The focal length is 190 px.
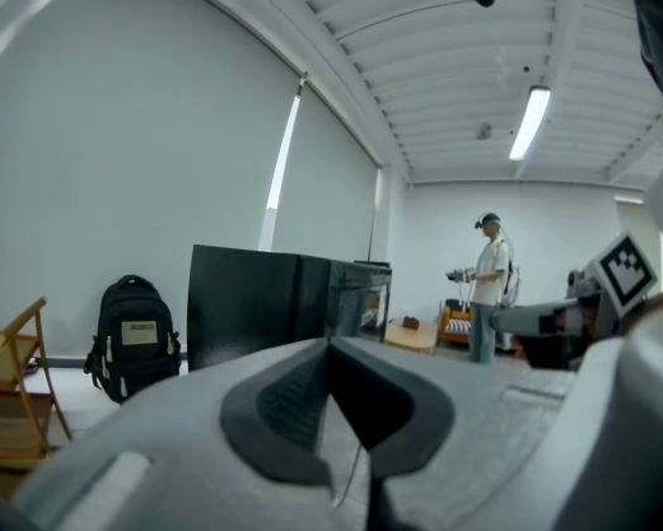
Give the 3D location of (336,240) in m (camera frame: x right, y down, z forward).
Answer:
(0.056, -0.269, 2.012)

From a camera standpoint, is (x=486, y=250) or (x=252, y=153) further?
(x=486, y=250)

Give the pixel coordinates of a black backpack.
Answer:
(134, 335)

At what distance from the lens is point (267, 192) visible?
120.8 cm

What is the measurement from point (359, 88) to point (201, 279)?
7.801ft

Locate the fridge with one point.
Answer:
(269,302)

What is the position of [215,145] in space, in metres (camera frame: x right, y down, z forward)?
(-0.647, -0.661, 0.844)

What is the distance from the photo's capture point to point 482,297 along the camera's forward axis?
1.68 meters

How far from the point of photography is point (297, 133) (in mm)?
1336

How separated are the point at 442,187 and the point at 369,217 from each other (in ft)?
6.18

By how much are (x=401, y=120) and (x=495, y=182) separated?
7.443 ft

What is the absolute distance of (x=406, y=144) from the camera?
2651 mm

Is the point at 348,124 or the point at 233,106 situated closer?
the point at 233,106

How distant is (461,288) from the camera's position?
9.950 feet

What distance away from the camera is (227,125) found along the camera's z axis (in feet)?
2.83

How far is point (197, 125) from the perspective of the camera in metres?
0.73

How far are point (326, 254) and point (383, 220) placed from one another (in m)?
1.36

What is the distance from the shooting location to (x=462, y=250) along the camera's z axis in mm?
3074

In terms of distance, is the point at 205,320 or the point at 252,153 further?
the point at 252,153
